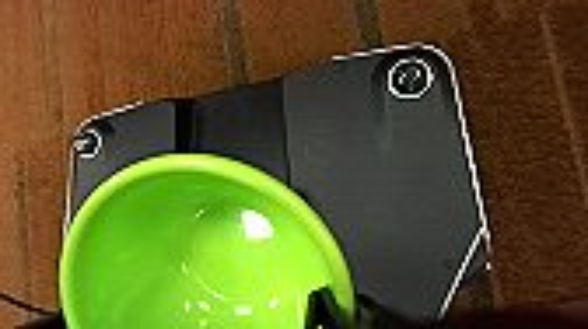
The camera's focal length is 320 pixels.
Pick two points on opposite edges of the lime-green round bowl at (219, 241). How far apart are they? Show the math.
Physical size ≈ 11.1 cm
Opposite edges: (68, 241), (334, 241)
Size in pixels = 334 - 68 = 266 px
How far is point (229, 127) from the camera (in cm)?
53.6
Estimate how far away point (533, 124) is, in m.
0.605
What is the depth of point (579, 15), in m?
0.591
